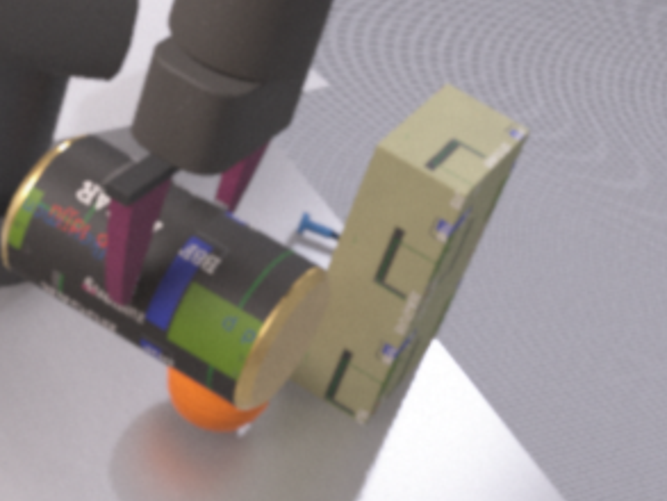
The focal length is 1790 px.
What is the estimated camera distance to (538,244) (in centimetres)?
249.8

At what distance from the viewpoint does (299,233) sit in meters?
1.221

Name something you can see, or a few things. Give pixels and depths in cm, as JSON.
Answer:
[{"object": "can", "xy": [187, 276], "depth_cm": 70.2}]

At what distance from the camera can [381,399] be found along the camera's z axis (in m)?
1.100

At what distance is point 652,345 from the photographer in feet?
7.866

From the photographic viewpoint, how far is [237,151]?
67.3 centimetres

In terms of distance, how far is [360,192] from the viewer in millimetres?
1019
